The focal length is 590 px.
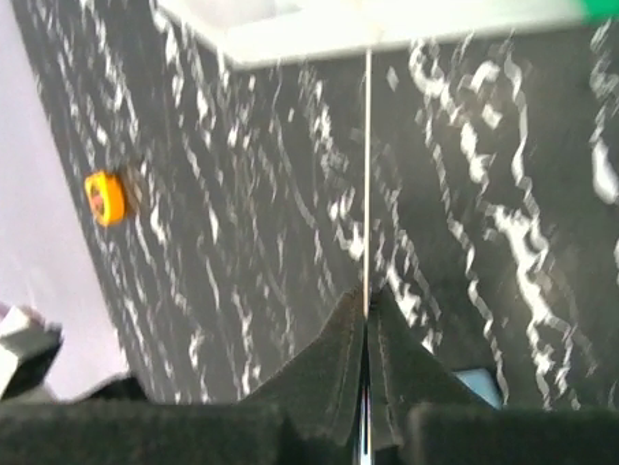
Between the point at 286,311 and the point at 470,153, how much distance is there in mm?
239

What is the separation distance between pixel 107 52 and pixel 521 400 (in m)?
0.530

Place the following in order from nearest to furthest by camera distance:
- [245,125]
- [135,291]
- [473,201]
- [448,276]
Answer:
[473,201], [448,276], [245,125], [135,291]

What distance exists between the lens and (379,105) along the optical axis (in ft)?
1.143

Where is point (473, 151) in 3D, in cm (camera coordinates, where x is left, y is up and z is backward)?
(-8.6, 4.3, -30.3)

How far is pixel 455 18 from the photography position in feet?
0.812

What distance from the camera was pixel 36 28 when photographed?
78.0 cm

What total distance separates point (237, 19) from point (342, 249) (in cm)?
16.5

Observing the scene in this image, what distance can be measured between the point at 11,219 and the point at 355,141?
62.3 cm

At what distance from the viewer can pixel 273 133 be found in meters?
0.439

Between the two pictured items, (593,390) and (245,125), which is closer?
(593,390)

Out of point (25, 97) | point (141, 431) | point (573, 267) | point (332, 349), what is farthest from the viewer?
point (25, 97)

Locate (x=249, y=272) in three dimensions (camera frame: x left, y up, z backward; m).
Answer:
(0.050, -0.035, -0.524)

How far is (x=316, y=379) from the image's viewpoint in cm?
8.8

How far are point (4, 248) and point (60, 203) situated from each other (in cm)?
9.1

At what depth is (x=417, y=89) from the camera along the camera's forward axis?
1.058 ft

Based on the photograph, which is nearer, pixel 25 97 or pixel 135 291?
pixel 135 291

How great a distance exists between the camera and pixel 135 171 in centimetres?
65.9

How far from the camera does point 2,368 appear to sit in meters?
0.369

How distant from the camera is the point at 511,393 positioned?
327 millimetres

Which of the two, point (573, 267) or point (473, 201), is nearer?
point (573, 267)

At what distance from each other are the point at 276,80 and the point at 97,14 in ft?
1.002

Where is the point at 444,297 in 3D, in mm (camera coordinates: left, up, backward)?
(-81, -39, -349)
